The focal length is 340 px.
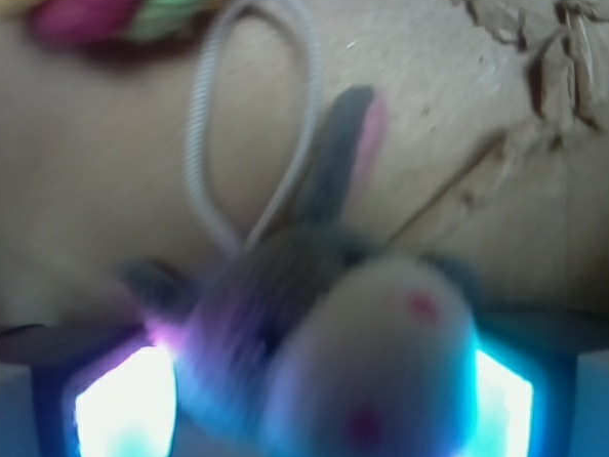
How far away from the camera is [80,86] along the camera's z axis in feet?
0.198

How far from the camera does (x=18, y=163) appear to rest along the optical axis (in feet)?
0.208

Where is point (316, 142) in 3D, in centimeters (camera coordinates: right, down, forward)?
(0.2, -1.6, 6.4)

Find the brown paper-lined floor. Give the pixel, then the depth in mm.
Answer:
(80,181), 65 mm

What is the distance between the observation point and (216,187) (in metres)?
0.066

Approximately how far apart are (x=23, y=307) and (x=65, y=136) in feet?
0.136

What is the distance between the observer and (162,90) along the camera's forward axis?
0.061 meters

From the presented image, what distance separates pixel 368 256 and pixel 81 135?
0.203 ft

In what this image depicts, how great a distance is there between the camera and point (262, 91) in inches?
2.44

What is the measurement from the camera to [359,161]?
65mm

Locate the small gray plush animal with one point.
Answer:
(335, 316)

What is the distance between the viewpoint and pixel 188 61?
0.060 m

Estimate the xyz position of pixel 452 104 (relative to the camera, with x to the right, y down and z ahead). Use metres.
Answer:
(0.028, -0.023, 0.063)

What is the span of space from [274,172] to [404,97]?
2.8cm

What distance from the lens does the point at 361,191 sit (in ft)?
0.219
